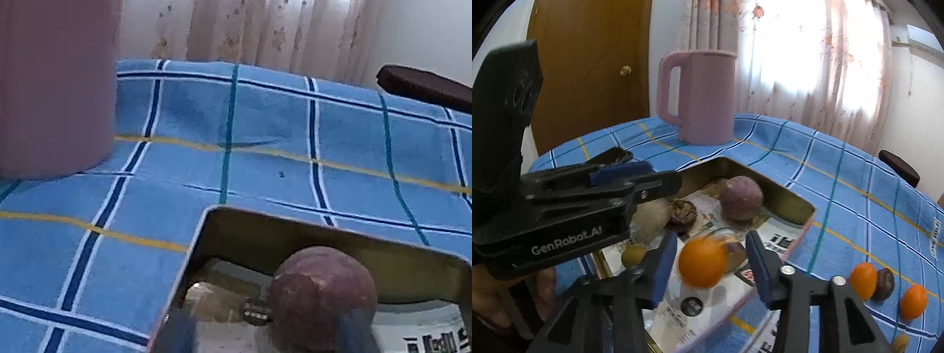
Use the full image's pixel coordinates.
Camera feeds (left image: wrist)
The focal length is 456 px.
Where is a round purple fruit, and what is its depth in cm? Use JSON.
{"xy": [324, 310], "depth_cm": 19.3}
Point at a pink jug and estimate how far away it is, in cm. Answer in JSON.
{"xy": [25, 34], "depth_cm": 26.2}
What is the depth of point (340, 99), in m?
0.446
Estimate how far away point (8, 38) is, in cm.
25.9
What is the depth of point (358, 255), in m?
0.240
